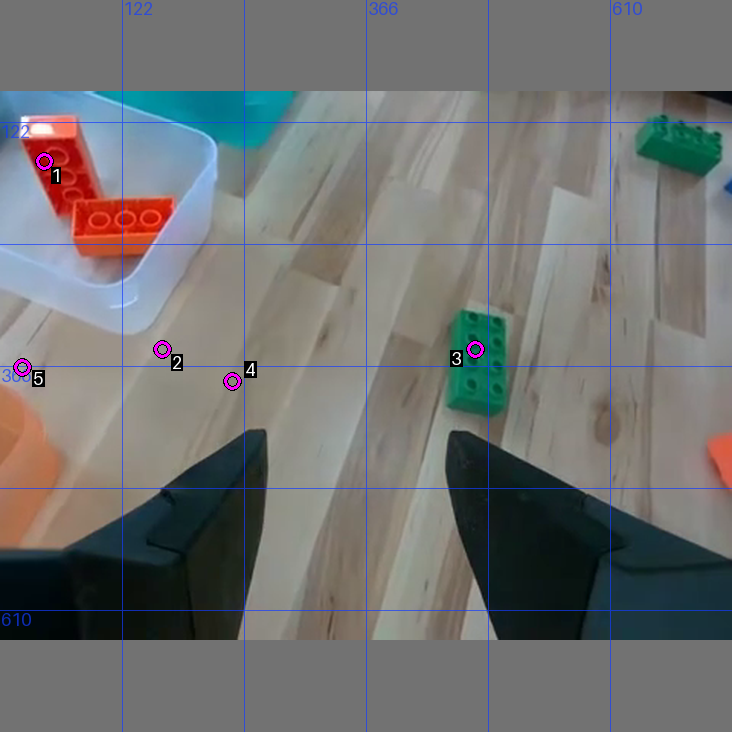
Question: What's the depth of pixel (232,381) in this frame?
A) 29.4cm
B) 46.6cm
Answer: A

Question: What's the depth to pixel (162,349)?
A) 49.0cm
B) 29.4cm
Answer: B

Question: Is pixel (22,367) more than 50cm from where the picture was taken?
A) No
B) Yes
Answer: A

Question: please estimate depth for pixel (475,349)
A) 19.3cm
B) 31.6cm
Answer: B

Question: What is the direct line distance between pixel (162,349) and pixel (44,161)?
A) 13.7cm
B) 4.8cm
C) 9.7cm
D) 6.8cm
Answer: A

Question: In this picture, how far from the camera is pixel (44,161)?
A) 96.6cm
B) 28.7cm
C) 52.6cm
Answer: B

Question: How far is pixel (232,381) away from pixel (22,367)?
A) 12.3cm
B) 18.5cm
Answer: A

